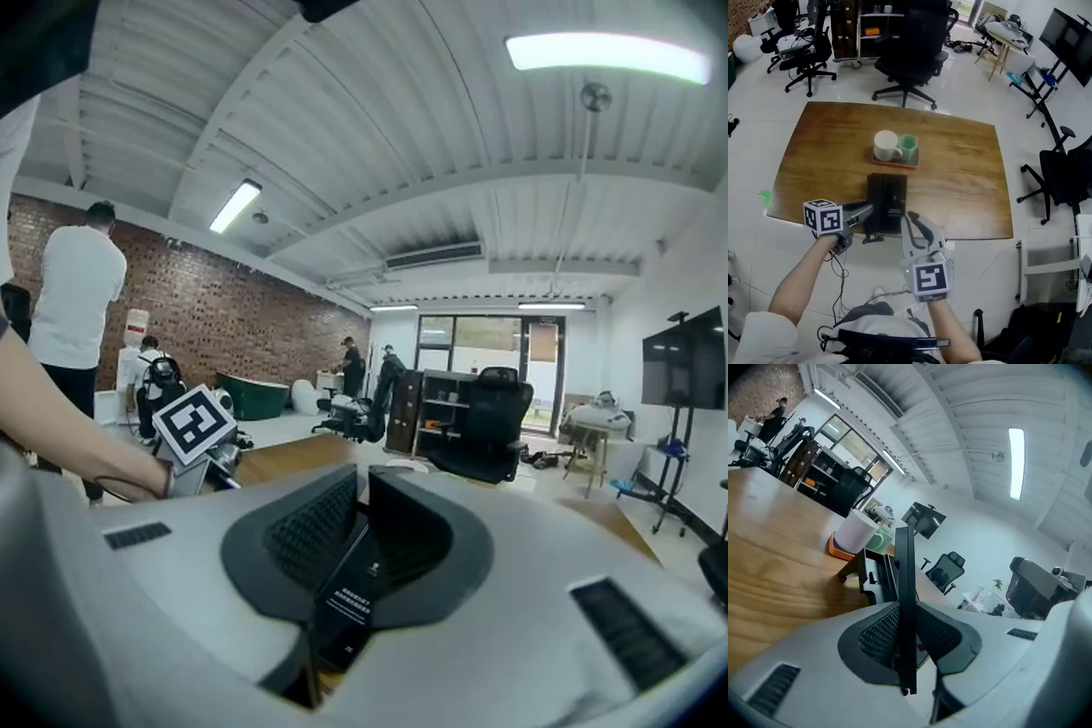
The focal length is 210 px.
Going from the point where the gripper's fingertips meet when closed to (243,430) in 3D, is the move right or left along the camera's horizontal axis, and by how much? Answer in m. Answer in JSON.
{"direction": "left", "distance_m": 1.467}

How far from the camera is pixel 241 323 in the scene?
318.0 centimetres

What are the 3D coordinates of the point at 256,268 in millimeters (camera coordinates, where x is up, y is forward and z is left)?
(1637, 3254, 1833)

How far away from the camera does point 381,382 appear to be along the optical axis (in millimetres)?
2056

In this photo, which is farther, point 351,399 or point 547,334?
point 547,334

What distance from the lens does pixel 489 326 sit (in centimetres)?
440.7

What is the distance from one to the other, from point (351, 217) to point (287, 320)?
7.592 feet

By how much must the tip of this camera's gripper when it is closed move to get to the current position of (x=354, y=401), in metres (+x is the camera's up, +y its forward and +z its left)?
(-0.323, 2.001, 0.082)

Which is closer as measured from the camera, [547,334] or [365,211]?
[365,211]

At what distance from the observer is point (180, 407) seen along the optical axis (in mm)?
191

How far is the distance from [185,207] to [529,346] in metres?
6.419

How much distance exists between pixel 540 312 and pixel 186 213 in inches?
250.57

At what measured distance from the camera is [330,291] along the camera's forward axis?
4609 mm

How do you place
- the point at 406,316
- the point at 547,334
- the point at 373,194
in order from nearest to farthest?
1. the point at 373,194
2. the point at 547,334
3. the point at 406,316

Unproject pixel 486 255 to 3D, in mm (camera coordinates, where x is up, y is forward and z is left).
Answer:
(1359, 2323, -1554)

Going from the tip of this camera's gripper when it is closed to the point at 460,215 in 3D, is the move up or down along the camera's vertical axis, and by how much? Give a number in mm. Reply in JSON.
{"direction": "up", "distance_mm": 1764}

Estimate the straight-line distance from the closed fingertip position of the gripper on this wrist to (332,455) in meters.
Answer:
0.629

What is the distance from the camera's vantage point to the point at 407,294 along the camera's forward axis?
16.041ft

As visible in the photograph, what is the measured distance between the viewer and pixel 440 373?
2.037m

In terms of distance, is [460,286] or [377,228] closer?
[377,228]

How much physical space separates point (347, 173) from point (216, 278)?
7.892 ft

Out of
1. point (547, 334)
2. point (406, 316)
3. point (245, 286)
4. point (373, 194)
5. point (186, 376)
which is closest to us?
point (373, 194)

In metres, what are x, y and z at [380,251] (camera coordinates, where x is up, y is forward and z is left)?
(1.802, 3.182, -0.266)

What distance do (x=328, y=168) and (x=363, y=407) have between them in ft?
7.872

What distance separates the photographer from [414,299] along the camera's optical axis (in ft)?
16.546

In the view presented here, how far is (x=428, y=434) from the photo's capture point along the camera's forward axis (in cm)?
211.7

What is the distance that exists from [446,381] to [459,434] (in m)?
0.534
